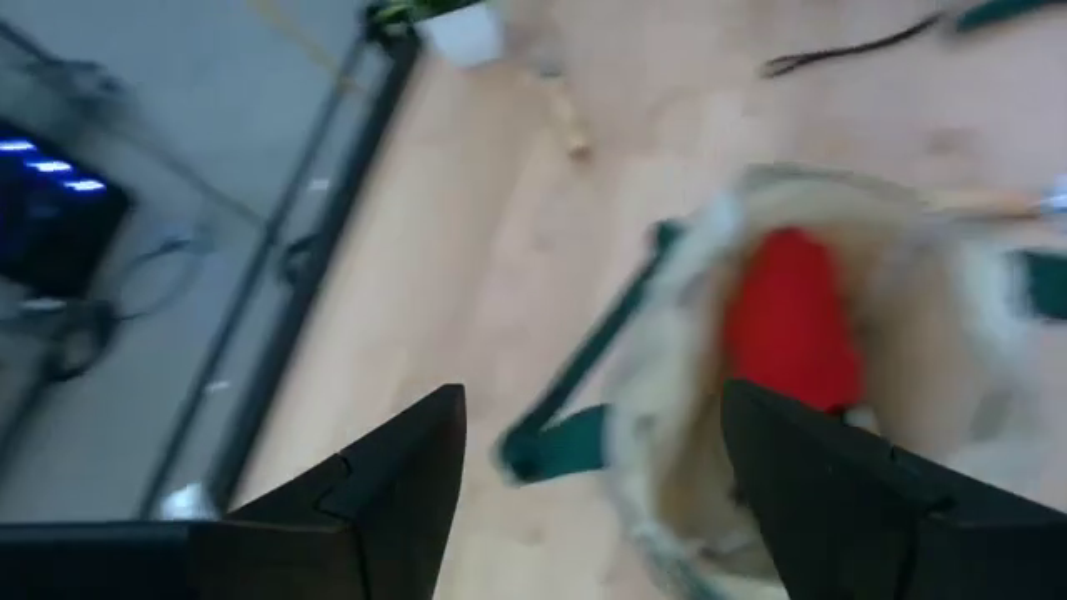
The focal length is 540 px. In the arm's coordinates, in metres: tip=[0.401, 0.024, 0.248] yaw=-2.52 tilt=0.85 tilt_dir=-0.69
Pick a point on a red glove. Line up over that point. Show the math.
Red glove: pixel (787, 340)
Where the gripper would land: (648, 483)
Error right in the picture ≈ 0.067 m
Error up in the picture ≈ 0.066 m
Picture right, in the arm's axes = (cos(yaw), sin(yaw)) = (cos(-2.52), sin(-2.52)) = (-0.813, -0.582)
Picture up, in the arm's axes = (-sin(yaw), cos(yaw)) = (0.582, -0.813)
Move = error right × picture right + error up × picture up = 0.067 × (-0.813, -0.582) + 0.066 × (0.582, -0.813) = (-0.016, -0.093) m
Target = tip + move = (0.401, 0.024) + (-0.016, -0.093) = (0.385, -0.069) m
Length of the move = √((-0.016)² + (-0.093)²) = 0.094 m
Lined up already (within 0.02 m)? 0.094 ≥ 0.02, so no
